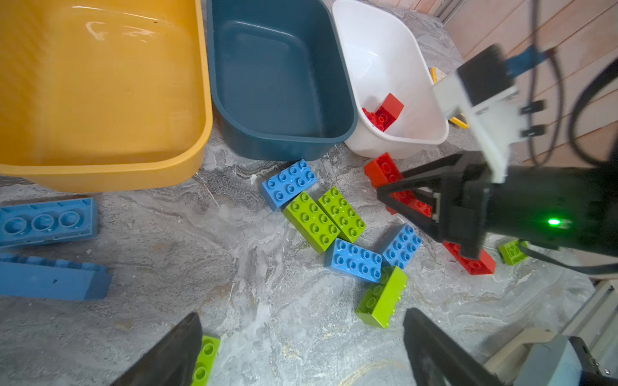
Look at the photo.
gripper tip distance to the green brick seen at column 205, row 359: 14.2 centimeters
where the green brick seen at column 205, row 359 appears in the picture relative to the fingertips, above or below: below
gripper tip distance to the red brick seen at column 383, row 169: 25.3 centimeters
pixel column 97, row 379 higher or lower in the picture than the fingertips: lower
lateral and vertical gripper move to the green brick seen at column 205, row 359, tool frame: left by 8.1 centimeters, down by 10.7 centimeters
